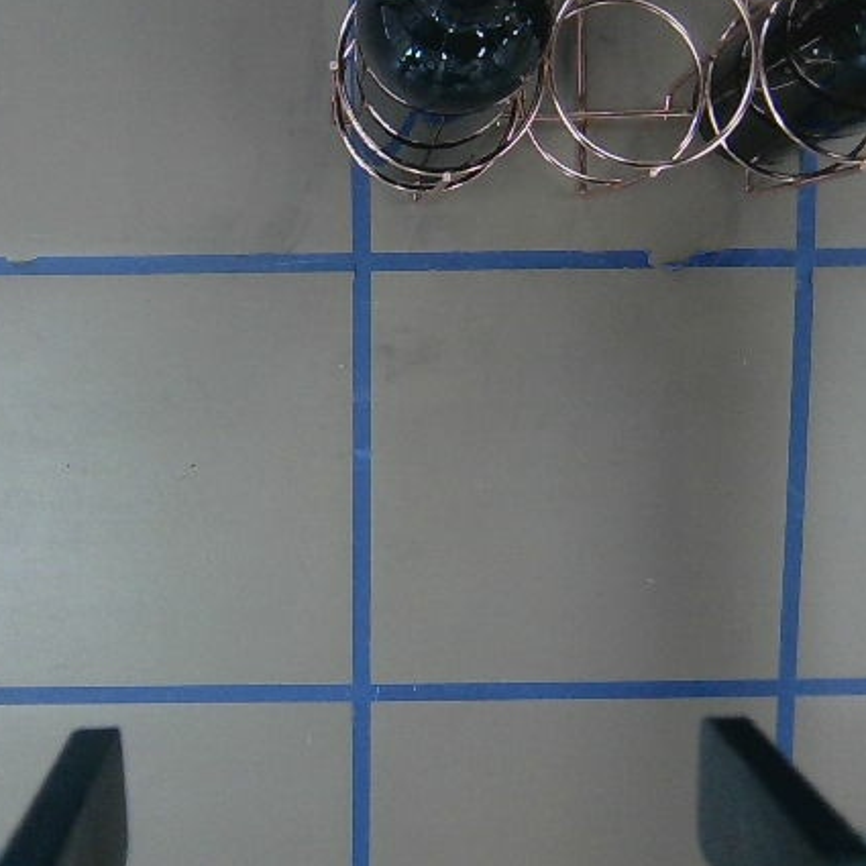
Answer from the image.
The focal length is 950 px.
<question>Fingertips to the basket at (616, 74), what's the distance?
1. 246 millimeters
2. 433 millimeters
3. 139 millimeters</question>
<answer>2.</answer>
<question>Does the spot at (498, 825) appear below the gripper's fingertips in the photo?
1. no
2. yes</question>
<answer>2.</answer>
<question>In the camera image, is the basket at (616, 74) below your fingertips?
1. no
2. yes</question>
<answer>1.</answer>
